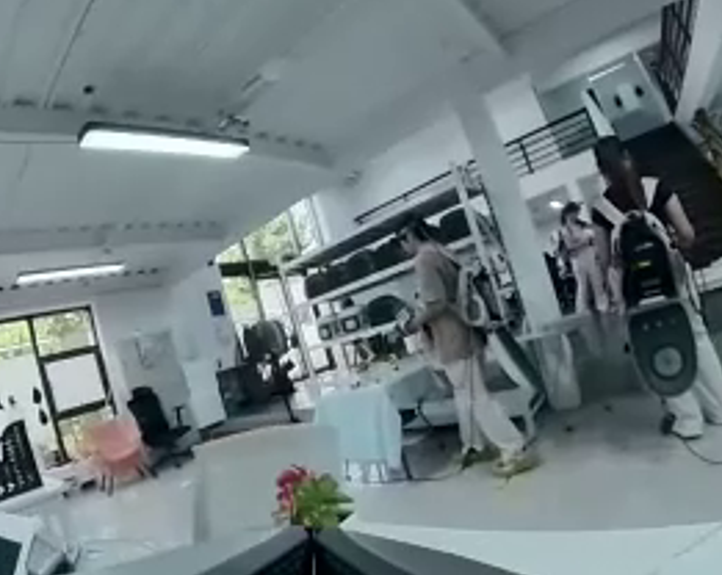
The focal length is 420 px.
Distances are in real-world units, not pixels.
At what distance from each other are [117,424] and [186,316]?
1704 millimetres

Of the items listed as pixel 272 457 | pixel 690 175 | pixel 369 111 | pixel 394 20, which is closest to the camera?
pixel 272 457

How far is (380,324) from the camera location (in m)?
3.63

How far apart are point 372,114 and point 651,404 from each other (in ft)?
10.80

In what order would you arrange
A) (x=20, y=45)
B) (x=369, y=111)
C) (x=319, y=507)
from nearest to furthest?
(x=319, y=507) < (x=20, y=45) < (x=369, y=111)

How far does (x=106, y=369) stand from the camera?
473.5 centimetres

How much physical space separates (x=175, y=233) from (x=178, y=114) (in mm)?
2179

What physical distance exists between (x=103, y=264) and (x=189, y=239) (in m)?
1.05

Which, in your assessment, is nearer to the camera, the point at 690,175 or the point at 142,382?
the point at 142,382

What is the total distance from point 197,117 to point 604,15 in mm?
3112

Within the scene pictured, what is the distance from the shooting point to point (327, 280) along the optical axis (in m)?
3.90

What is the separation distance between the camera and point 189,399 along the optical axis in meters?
5.16

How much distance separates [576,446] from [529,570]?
91.40 inches

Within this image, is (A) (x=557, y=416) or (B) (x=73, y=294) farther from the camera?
(B) (x=73, y=294)

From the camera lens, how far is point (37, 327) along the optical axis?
4499mm

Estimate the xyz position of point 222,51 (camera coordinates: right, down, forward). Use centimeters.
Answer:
(-82.0, -147.8, 234.7)

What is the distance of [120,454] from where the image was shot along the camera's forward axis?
4331 mm

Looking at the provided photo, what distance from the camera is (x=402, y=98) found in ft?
12.07

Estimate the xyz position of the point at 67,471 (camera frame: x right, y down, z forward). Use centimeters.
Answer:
(-391.7, 244.2, 450.6)

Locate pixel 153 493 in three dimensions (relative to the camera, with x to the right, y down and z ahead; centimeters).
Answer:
(-214.8, 214.6, 373.7)

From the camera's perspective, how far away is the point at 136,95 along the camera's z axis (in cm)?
240.6

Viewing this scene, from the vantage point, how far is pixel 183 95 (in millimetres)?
2609
